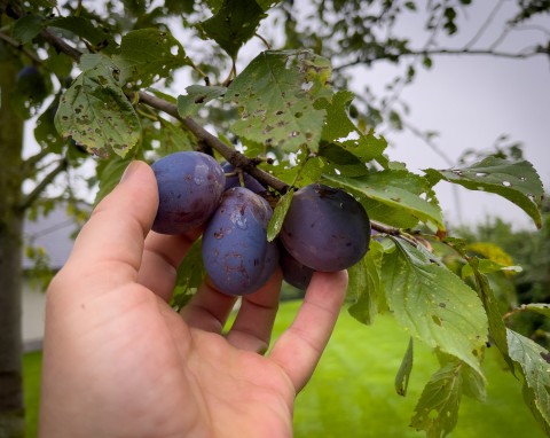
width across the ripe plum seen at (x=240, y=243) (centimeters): 3.3
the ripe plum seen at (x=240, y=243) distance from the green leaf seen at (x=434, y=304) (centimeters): 8.9
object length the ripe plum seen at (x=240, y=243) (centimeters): 4.9
